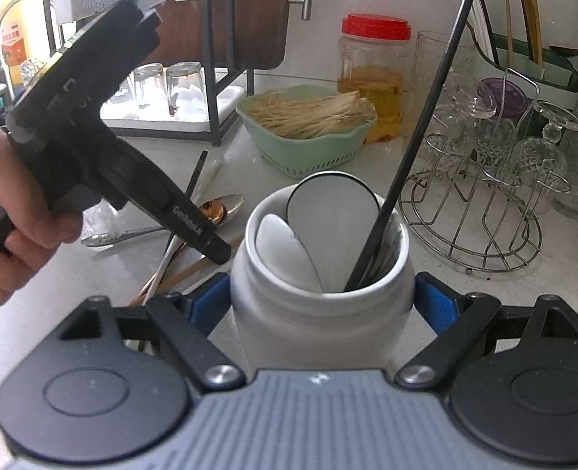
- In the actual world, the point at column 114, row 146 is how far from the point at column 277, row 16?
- 13.8 inches
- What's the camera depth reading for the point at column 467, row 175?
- 14.2 inches
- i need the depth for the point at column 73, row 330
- 2.8 inches
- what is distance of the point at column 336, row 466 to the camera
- 1.5 inches
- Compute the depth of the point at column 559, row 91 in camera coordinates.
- 11.2 inches
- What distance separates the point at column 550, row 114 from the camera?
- 9.2 inches
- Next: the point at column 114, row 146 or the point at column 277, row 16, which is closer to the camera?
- the point at column 114, row 146
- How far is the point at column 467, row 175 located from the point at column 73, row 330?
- 16.1 inches
